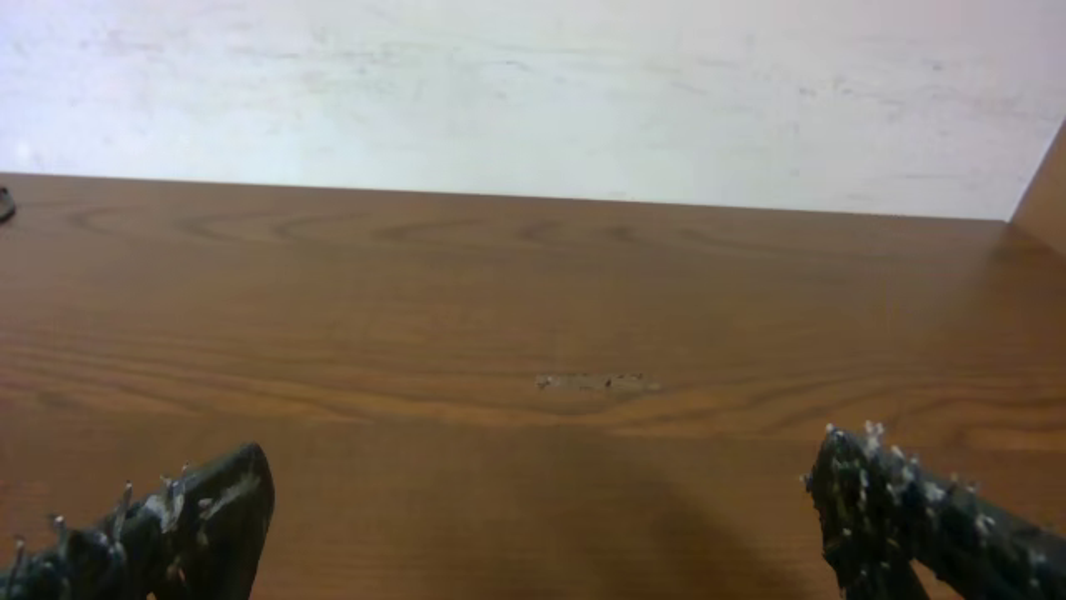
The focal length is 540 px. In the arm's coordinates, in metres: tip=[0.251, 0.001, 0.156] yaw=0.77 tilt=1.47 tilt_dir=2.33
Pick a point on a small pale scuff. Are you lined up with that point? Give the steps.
Small pale scuff: pixel (598, 384)
Where the gripper would land if lowered vertically: below the picture
Gap right in the picture: about 0.052 m
Gap up in the picture: about 0.219 m
Picture right, in the arm's axes = (cos(yaw), sin(yaw)) = (cos(0.77), sin(0.77)) = (0.718, 0.696)
Picture up, in the arm's axes = (-sin(yaw), cos(yaw)) = (-0.696, 0.718)
Move = gap right * picture right + gap up * picture up = 0.052 * (0.718, 0.696) + 0.219 * (-0.696, 0.718) = (-0.115, 0.193) m
Target = tip + move = (0.251, 0.001) + (-0.115, 0.193) = (0.136, 0.194) m
Length of the move = sqrt((-0.115)^2 + 0.193^2) = 0.225 m
Lined up (within 0.02 m)? 0.225 >= 0.02, so no
